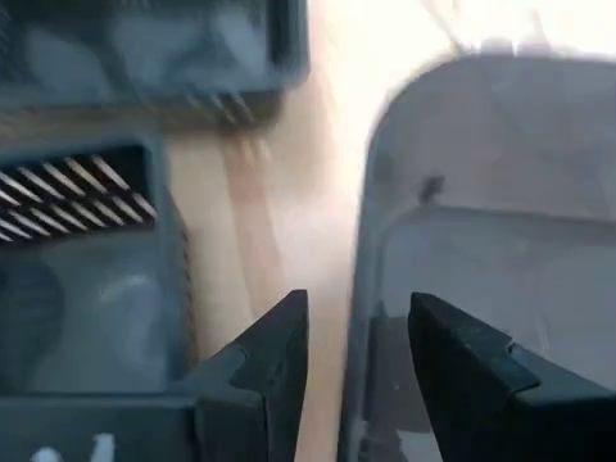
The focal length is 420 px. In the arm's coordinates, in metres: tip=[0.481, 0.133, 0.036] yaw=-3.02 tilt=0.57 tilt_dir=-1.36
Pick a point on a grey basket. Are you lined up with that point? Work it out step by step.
Grey basket: pixel (398, 238)
Going straight down, the gripper lands at: (360, 308)
Gap right in the picture ~ 0.015 m
Gap up in the picture ~ 0.025 m
Picture right, in the arm's axes = (cos(yaw), sin(yaw)) = (cos(-3.02), sin(-3.02)) = (-0.993, -0.121)
Picture up, in the arm's axes = (-sin(yaw), cos(yaw)) = (0.121, -0.993)
Move = gap right * picture right + gap up * picture up = 0.015 * (-0.993, -0.121) + 0.025 * (0.121, -0.993) = (-0.012, -0.027) m
Goal = tip + move = (0.481, 0.133) + (-0.012, -0.027) = (0.469, 0.106) m
Length of the move = sqrt((-0.012)**2 + (-0.027)**2) = 0.030 m
Lined up (within 0.02 m)? 0.030 >= 0.02, so no
